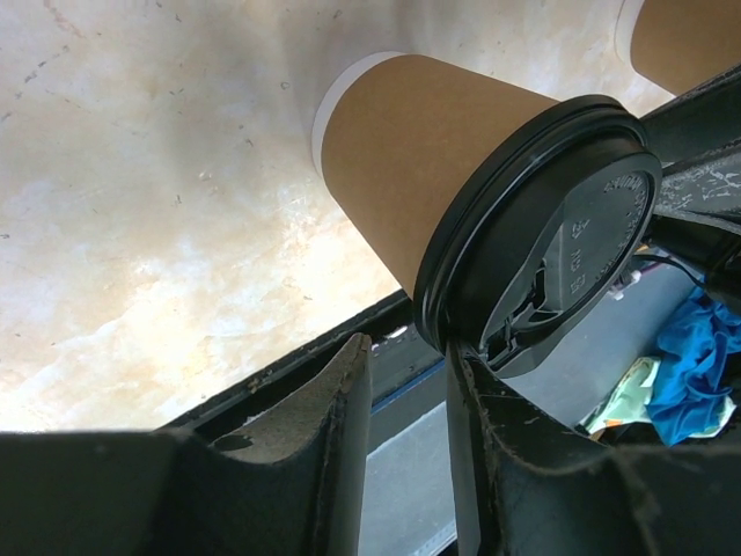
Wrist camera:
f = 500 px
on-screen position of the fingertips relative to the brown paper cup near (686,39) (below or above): Below.
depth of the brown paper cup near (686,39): 0.230 m.
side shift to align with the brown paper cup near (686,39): Right 0.130 m.
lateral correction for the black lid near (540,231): Right.
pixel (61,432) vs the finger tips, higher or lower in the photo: Lower.
